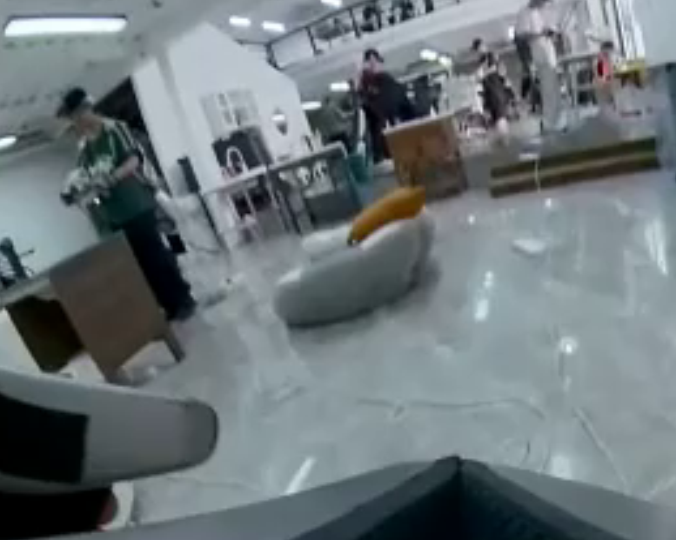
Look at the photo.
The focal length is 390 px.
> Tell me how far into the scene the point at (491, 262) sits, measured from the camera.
72.9 inches
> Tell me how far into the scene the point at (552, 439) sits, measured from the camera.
31.0 inches
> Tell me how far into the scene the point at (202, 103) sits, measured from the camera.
204.2 inches
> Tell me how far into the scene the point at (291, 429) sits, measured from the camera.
49.8 inches
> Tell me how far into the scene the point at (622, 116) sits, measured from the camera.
102.5 inches
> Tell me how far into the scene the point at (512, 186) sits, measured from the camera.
114.2 inches
